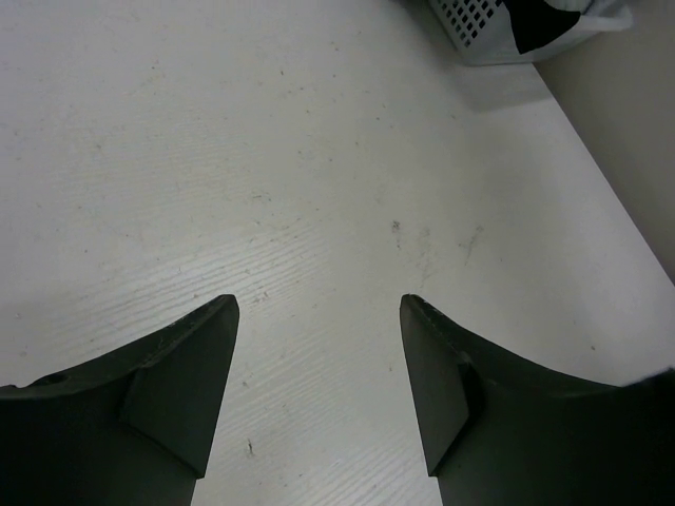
In three-dimensional space, how far apart are the surface at 332,78 and the surface at 660,308? No need to be exact. roughly 18 inches
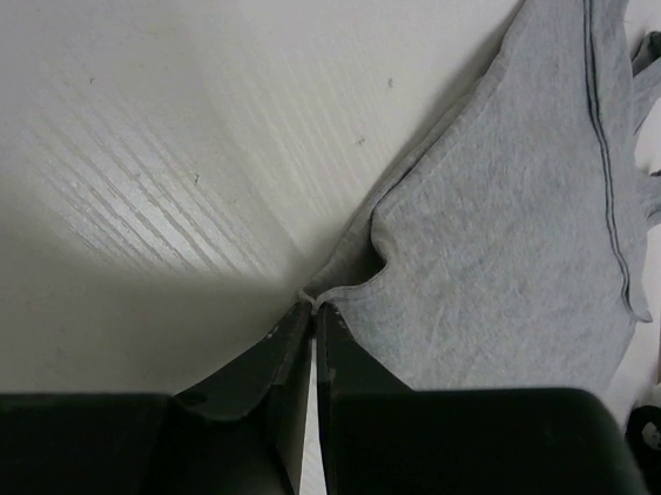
In three-dimensional space, how far apart are the surface at 363,130 and the surface at 236,347? No need to be exact. roughly 3 inches
